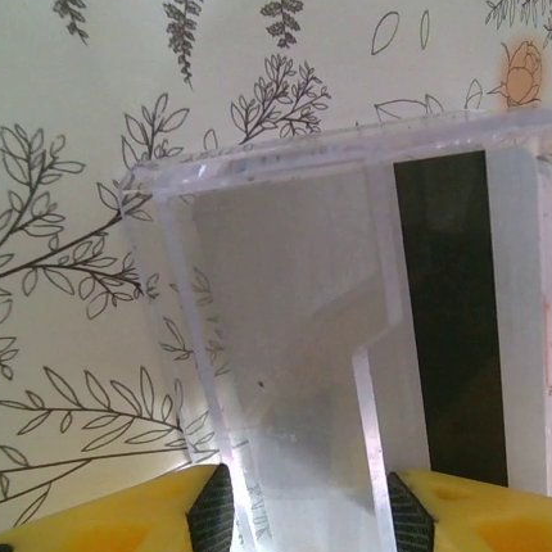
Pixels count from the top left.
Prompt: Left/right offset of the cards near [457, 316] with respect to the end effector in centimetres? Reply in plain English.
Response: Centering the tool tip on the cards near [457, 316] calls for a sideways translation of 1.9 centimetres to the right.

